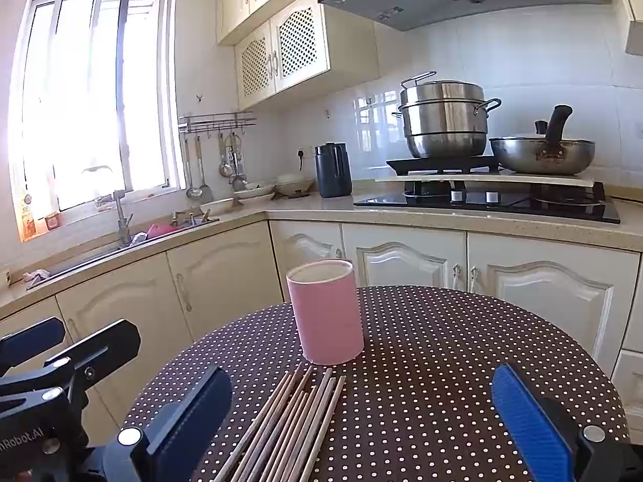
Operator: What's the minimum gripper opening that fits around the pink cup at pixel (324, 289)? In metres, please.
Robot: 0.078
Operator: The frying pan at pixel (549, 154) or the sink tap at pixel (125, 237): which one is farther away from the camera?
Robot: sink tap
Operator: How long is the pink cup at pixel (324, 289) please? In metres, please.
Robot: 0.135
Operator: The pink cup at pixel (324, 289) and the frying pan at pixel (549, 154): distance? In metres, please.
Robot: 0.662
